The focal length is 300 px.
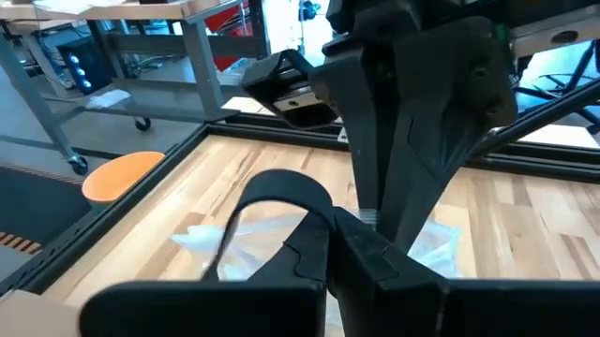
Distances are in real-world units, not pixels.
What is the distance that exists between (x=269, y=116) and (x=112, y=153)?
185.9 centimetres

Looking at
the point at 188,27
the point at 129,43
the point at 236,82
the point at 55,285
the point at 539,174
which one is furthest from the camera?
the point at 236,82

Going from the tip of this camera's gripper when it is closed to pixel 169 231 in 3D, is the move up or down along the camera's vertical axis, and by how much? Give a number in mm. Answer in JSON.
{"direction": "down", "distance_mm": 68}

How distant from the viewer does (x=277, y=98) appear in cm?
18.0

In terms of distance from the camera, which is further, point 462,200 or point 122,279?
point 462,200

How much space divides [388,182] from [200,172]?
48.4 centimetres

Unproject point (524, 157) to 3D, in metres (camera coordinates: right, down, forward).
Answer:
(0.367, -0.022, 0.496)

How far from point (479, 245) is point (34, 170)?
2.599m

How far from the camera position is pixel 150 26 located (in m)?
1.930

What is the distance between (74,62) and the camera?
2.825 m

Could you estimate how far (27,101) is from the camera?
66.05 inches

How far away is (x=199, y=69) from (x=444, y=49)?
1231 millimetres

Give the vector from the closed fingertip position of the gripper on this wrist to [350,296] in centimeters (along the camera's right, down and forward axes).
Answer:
(0.2, 1.2, -3.4)

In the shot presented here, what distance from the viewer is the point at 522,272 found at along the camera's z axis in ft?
1.149

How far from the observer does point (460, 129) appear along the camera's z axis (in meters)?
0.121

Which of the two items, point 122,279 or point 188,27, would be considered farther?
point 188,27

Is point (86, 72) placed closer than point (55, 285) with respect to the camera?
No

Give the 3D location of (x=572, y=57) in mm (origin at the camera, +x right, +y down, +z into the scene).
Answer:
(2167, -912, 2411)

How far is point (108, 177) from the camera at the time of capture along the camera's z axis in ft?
2.052

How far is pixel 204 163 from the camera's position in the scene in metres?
0.568

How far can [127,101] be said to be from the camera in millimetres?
1902

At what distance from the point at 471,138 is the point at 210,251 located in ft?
1.177

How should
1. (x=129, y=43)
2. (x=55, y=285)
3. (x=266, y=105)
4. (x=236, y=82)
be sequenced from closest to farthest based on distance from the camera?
(x=266, y=105), (x=55, y=285), (x=129, y=43), (x=236, y=82)

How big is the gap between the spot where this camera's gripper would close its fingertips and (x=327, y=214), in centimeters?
1.6

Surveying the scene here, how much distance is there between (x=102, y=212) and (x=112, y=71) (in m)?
2.181

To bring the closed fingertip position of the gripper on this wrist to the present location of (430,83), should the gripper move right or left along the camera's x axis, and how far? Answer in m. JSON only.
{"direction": "right", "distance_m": 0.035}

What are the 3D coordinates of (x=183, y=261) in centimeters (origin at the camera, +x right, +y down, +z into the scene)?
(-15.4, 11.8, 39.2)
